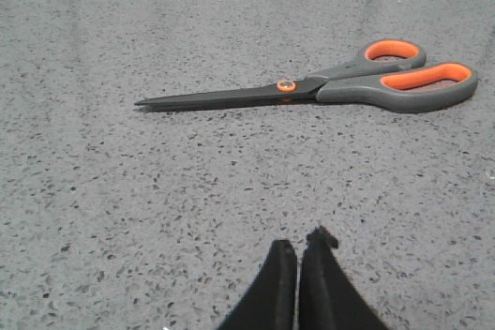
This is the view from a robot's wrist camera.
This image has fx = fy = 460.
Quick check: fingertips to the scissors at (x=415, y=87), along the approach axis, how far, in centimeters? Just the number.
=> 17.5
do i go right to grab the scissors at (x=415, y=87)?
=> Yep.
